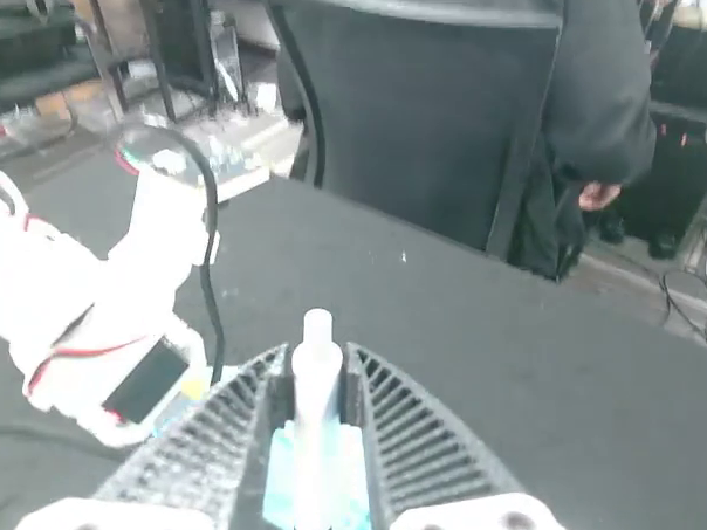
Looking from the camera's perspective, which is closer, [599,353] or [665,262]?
[599,353]

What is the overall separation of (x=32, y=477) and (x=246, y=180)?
375 millimetres

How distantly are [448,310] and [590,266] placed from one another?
3.484 ft

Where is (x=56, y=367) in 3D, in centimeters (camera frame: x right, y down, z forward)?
(-13.9, 4.8, 25.0)

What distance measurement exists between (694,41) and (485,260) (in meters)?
0.979

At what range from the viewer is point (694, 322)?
125.9 centimetres

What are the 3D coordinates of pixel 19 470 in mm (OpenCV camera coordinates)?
(-237, 146, 374)

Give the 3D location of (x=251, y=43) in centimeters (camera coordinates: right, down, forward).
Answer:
(-49.7, -107.4, 258.6)

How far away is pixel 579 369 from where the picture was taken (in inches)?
17.17

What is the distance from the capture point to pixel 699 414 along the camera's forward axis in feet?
1.335

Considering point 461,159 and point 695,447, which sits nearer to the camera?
point 695,447

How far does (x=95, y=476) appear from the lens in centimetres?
37.2

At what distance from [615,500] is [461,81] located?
45.6cm

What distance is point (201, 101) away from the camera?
2.192 m

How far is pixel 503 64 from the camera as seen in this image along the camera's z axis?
0.582 metres

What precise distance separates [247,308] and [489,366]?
0.221m

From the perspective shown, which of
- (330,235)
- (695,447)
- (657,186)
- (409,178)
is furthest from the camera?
(657,186)

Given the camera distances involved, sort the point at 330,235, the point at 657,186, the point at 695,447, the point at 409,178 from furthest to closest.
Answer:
the point at 657,186, the point at 409,178, the point at 330,235, the point at 695,447

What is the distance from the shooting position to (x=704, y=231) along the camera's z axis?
145.7 centimetres

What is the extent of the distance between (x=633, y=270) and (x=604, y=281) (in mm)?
97

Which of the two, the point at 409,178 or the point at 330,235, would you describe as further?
the point at 409,178

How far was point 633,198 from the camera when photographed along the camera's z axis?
1405 millimetres

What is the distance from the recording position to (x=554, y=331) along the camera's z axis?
46.3 cm
